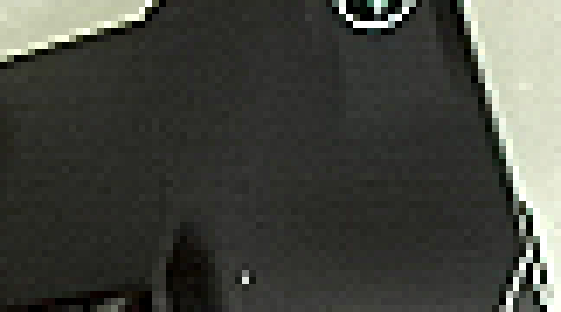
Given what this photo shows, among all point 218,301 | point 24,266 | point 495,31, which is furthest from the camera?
point 495,31

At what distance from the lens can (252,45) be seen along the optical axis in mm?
457

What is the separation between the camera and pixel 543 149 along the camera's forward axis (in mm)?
675

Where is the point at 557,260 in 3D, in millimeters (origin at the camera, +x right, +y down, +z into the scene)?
(275, 105, 650)

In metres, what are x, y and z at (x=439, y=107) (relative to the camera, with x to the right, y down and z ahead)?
(0.103, -0.031, 0.426)

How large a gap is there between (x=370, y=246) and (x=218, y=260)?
10.0 centimetres

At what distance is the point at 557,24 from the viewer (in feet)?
2.290

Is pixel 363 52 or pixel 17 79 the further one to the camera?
pixel 17 79

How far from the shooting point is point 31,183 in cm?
51.0

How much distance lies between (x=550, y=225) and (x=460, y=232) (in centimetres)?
30.1

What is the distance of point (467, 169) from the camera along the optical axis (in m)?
0.414

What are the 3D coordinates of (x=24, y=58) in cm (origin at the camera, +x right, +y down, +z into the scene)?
(-23.7, -9.0, 56.6)

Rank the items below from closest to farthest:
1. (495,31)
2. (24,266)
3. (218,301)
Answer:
(218,301) < (24,266) < (495,31)

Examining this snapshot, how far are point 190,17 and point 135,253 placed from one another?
18.1 centimetres

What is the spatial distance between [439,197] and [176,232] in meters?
0.175

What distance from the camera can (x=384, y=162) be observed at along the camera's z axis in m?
0.422

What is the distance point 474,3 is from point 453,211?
0.381 metres

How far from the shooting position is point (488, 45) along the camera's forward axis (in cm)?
70.5

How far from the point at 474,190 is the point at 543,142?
30.7 centimetres

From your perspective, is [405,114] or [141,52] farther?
[141,52]

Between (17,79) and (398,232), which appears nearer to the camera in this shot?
(398,232)

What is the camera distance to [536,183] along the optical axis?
0.669 m

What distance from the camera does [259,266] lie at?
41.1cm
